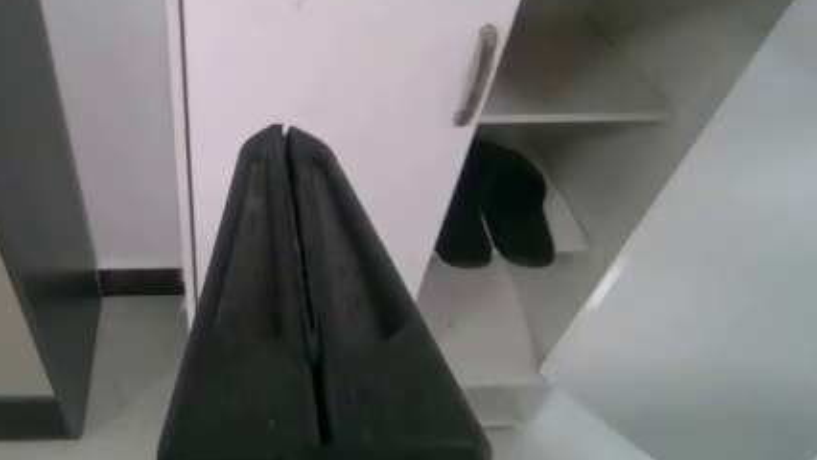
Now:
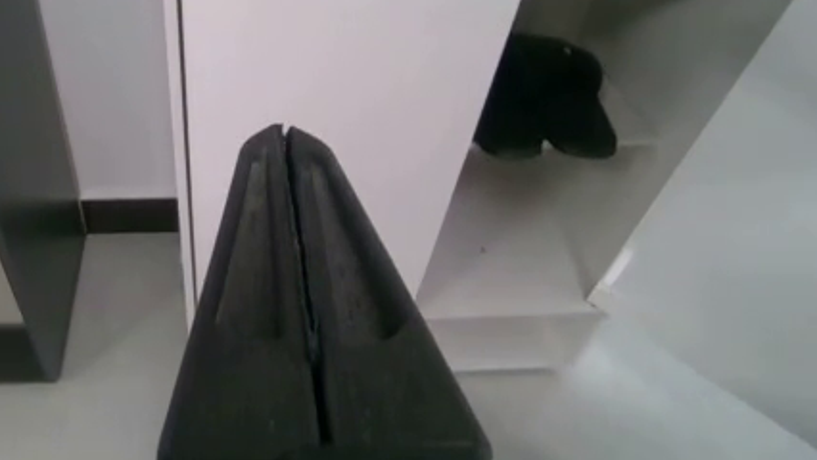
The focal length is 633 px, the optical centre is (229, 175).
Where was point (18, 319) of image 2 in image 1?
[45, 385]
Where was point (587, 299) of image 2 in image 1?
[539, 372]
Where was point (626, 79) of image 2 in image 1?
[567, 190]
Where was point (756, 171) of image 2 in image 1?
[662, 290]
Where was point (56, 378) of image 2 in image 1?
[80, 435]
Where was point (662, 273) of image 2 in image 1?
[596, 358]
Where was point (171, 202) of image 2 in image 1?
[178, 270]
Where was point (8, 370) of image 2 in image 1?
[39, 429]
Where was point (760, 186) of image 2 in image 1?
[666, 302]
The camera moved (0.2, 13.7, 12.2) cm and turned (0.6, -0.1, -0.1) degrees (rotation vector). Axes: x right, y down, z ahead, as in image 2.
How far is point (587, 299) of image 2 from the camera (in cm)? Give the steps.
Match in image 1: (539, 372)
Lens distortion: small
With the camera's turn undone = (539, 372) rotated by (-0.6, 0.1, 0.1) degrees = (541, 380)
Disparity in y = 380 − 299 = 81 px
Pixels from centre = 380 − 175 = 205 px
Depth = (focal length × move down − pixels from centre × move ahead) ÷ disparity = (633 × 13.7 − 205 × 12.2) ÷ 81 = (8672.1 − 2501) ÷ 81 = 6171.1 ÷ 81 = 76.2 cm
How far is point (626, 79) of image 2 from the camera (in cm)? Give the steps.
Match in image 1: (567, 190)
Lens distortion: small
With the camera's turn undone = (567, 190) rotated by (-0.6, 0.1, 0.1) degrees = (568, 197)
Disparity in y = 197 − 79 = 118 px
Pixels from centre = 197 − 175 = 22 px
Depth = (focal length × move down − pixels from centre × move ahead) ÷ disparity = (633 × 13.7 − 22 × 12.2) ÷ 118 = (8672.1 − 268.4) ÷ 118 = 8403.7 ÷ 118 = 71.2 cm
